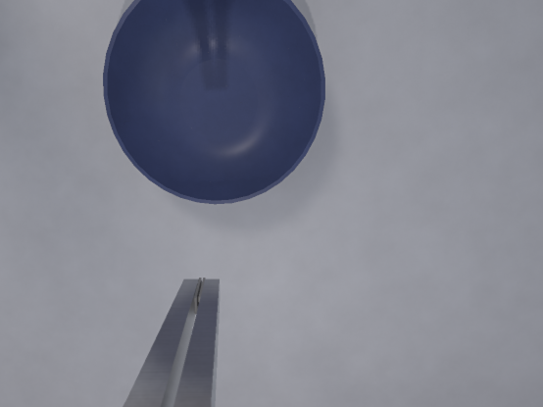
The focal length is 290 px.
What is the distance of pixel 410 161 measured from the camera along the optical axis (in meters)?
0.290

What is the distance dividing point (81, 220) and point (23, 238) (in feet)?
0.214

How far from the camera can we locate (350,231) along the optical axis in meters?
0.302

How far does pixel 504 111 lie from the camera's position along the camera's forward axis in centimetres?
28.7

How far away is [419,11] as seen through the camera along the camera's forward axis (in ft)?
0.845

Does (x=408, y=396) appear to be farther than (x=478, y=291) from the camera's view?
Yes

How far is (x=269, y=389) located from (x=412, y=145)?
309 mm

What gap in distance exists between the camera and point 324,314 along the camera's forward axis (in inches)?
12.79

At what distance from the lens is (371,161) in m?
0.286

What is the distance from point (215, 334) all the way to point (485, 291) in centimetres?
35.2

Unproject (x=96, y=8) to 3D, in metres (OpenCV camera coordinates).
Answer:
(-0.144, -0.159, 0.228)

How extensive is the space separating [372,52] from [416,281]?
229mm

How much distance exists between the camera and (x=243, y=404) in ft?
1.140

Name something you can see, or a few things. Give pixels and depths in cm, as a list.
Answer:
- bowl [214,84]: 25.0 cm

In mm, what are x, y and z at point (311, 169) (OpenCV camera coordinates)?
(36, -32, 282)

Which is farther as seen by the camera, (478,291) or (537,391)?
(537,391)

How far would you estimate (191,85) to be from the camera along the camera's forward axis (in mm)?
248
